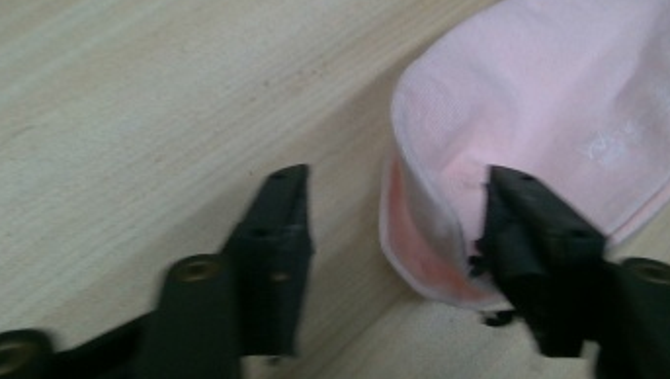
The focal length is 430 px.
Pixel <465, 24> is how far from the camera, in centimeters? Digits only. 12.2
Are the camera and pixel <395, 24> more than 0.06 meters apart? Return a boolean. True
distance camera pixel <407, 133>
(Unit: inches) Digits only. 3.9
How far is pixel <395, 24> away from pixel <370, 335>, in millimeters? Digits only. 101
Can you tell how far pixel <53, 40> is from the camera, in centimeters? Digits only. 12.5
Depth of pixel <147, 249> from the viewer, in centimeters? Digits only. 11.6
